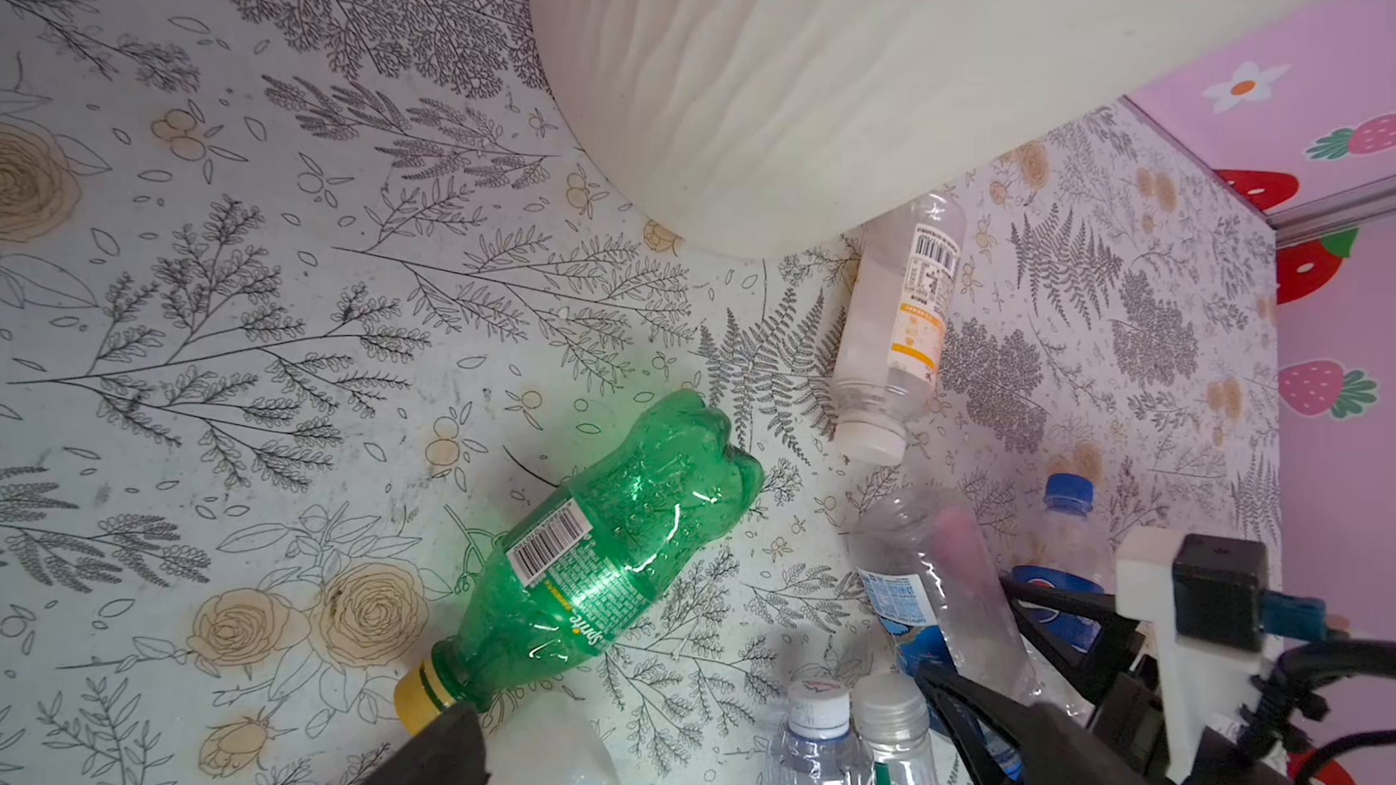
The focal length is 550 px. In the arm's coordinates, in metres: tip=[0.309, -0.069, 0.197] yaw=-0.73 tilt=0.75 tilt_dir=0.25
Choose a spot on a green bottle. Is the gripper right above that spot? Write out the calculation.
Green bottle: at (601, 548)
Going straight down, the gripper lands at: (587, 607)
Offset right in the image ≈ 0.004 m
Offset up in the image ≈ 0.021 m
Image right, in the arm's axes = (cos(yaw), sin(yaw)) = (cos(-0.73), sin(-0.73)) = (0.745, -0.667)
Image up, in the arm's axes = (-sin(yaw), cos(yaw)) = (0.667, 0.745)
Move = offset right × image right + offset up × image up = 0.004 × (0.745, -0.667) + 0.021 × (0.667, 0.745) = (0.017, 0.013) m
Goal = tip + move = (0.309, -0.069) + (0.017, 0.013) = (0.326, -0.056) m
Length of the move = √(0.017² + 0.013²) = 0.021 m
Lined up (within 0.02 m)? 0.021 ≥ 0.02, so no
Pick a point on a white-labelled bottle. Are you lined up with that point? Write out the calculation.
White-labelled bottle: at (892, 342)
Going straight down, the gripper lands at: (587, 607)
Offset right in the image ≈ 0.159 m
Offset up in the image ≈ 0.118 m
Image right, in the arm's axes = (cos(yaw), sin(yaw)) = (cos(-0.73), sin(-0.73)) = (0.745, -0.667)
Image up, in the arm's axes = (-sin(yaw), cos(yaw)) = (0.667, 0.745)
Move = offset right × image right + offset up × image up = 0.159 × (0.745, -0.667) + 0.118 × (0.667, 0.745) = (0.197, -0.018) m
Goal = tip + move = (0.309, -0.069) + (0.197, -0.018) = (0.506, -0.087) m
Length of the move = √(0.197² + (-0.018)²) = 0.198 m
Lined up (within 0.02 m)? 0.198 ≥ 0.02, so no
